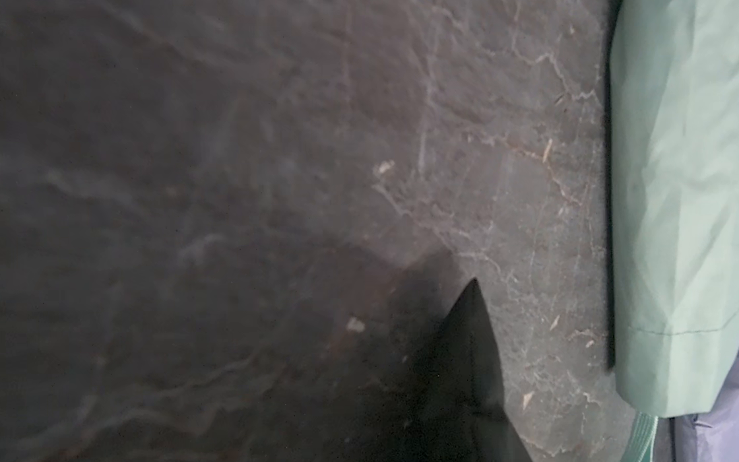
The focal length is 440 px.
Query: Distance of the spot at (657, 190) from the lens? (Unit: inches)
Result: ~4.8 inches.
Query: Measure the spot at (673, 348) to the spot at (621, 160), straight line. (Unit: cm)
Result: ~6.7 centimetres.
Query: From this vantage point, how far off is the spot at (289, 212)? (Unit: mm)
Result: ~74 millimetres.
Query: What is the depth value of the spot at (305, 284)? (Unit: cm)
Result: ~7.8 centimetres.
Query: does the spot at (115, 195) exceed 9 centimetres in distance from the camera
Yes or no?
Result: No.
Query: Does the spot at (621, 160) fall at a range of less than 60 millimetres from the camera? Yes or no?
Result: No.
